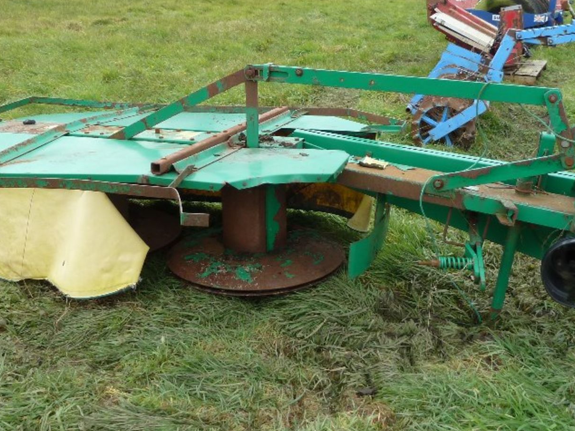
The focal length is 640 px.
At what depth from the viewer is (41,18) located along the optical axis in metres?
10.6

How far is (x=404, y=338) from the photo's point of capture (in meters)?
2.93

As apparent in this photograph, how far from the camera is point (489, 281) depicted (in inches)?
136

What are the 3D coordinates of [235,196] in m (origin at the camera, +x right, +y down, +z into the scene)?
(-0.27, -0.10, 3.32)

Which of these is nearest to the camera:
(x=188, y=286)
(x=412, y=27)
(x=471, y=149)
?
(x=188, y=286)

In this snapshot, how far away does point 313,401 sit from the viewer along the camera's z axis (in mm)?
2559

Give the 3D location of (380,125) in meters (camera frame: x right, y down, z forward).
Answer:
(0.57, -0.55, 3.92)

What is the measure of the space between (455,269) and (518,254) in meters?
0.50

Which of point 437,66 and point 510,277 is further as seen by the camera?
point 437,66

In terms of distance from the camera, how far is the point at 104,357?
9.07ft

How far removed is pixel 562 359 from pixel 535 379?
22cm

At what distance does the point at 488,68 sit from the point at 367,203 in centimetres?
279

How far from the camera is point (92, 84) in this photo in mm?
7085

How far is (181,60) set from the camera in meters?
8.13

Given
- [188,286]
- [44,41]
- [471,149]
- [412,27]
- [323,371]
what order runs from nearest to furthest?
[323,371]
[188,286]
[471,149]
[44,41]
[412,27]

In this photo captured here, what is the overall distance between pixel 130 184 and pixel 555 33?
4.89 meters

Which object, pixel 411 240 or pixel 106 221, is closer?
pixel 106 221

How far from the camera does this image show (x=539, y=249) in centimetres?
289

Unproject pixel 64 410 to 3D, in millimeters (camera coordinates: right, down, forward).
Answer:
(-824, 718, 2396)

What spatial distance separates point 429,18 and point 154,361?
638 cm

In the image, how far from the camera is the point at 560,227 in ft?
8.48

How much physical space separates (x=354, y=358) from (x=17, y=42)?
778 cm
